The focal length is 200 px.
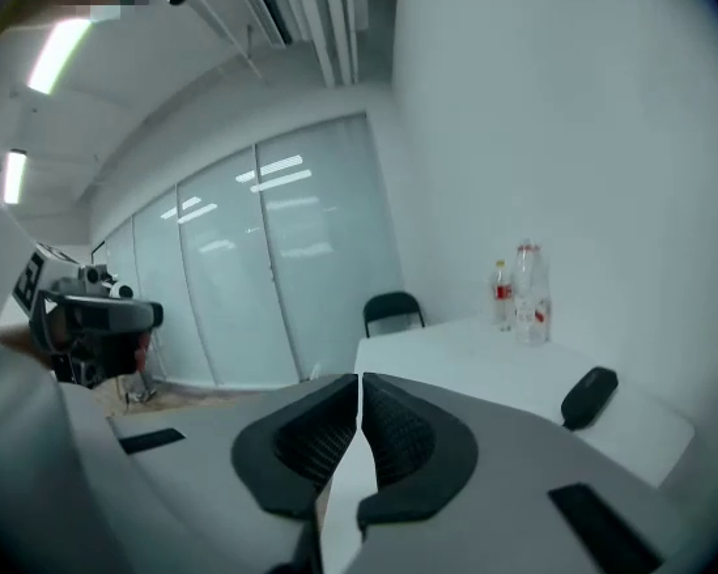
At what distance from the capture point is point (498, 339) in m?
0.574

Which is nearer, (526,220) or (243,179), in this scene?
(526,220)

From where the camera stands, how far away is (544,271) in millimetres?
437

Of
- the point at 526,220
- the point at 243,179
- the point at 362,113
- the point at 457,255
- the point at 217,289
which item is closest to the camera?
the point at 526,220

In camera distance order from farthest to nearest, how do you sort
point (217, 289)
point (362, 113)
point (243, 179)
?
point (217, 289) → point (243, 179) → point (362, 113)

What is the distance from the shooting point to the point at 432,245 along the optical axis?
145.5 cm

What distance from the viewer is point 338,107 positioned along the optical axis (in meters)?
1.420

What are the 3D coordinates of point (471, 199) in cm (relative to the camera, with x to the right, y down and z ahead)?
(49.4, -38.2, 74.8)

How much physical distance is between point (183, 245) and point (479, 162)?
266.1 centimetres

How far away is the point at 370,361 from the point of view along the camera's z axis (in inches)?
26.43

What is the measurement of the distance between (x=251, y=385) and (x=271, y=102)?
297.3 cm

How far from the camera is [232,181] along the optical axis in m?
1.613

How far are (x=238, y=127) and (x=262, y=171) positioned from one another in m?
0.648

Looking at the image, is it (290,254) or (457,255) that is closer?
(457,255)

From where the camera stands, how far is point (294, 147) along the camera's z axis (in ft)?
5.025

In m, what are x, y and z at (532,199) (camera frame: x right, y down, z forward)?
(0.489, -0.242, 0.414)

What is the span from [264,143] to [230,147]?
1.291 ft

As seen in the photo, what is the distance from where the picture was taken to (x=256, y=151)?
1554 mm

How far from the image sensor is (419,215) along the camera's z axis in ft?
4.995

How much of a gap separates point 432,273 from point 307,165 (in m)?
1.446

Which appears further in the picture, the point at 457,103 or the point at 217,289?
the point at 217,289

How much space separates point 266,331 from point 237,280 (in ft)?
1.864

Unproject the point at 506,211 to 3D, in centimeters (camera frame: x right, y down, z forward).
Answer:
(50.0, -25.2, 54.4)
